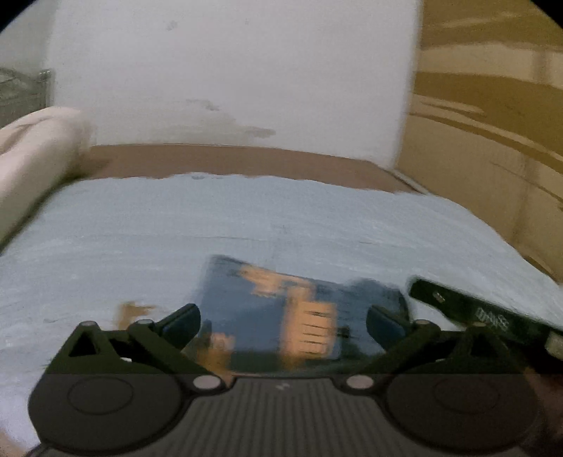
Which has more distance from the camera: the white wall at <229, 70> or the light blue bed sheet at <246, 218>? the white wall
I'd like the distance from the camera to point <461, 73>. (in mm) approx. 754 millimeters
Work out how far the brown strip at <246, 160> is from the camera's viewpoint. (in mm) approx. 1022 millimeters
